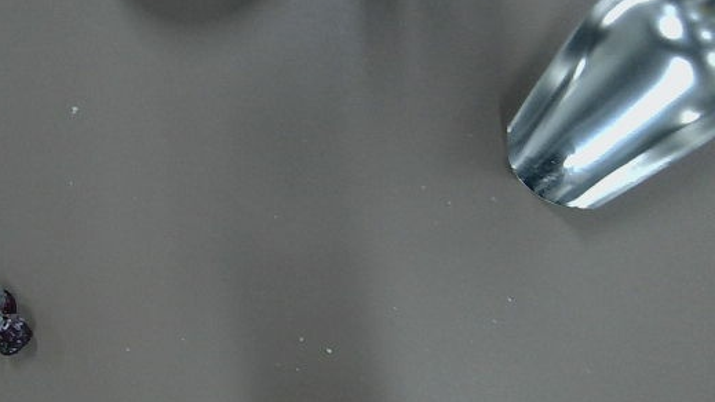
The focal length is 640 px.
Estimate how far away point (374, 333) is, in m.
0.412
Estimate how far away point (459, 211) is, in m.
0.404
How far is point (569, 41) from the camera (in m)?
0.367
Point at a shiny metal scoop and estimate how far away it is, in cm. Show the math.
Pixel: (622, 105)
Endpoints: (584, 21), (671, 163)
Size in pixels = √((671 − 584)² + (163 − 21)²) = 167 px
True size ≈ 9.4 cm
Depth = focal length × true size ÷ size in pixels = 640 × 9.4 ÷ 167 = 36.0 cm
